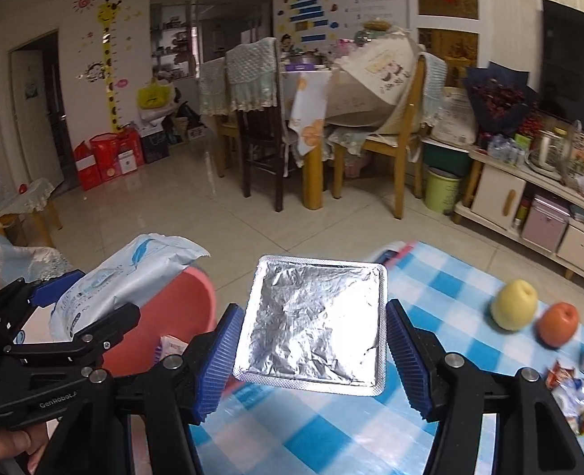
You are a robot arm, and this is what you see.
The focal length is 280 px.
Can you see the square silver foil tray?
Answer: yes
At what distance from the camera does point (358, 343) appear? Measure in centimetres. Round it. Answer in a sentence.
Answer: That's 10cm.
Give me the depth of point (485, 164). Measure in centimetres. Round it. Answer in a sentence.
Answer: It's 110cm away.
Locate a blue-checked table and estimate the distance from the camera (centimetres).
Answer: (362, 451), 22cm
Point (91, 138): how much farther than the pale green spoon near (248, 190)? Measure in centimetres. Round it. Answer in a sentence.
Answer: There isn't a pale green spoon in this view.
